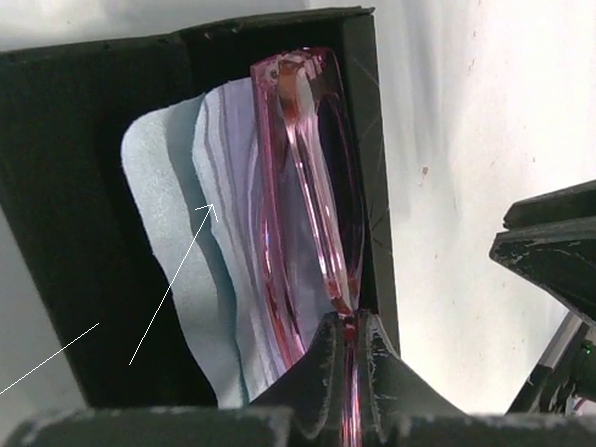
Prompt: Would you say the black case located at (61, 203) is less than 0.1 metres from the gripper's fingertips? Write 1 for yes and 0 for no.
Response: 1

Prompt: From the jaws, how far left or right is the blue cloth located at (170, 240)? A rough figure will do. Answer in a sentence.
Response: The lateral offset of the blue cloth located at (170, 240) from the gripper fingertips is 0.04 metres to the left.

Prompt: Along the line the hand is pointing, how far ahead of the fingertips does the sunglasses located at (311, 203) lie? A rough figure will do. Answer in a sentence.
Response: Along the tool axis, the sunglasses located at (311, 203) sit beyond the tool tip by 0.01 metres.

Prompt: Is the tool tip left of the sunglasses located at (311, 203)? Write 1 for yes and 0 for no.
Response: 0

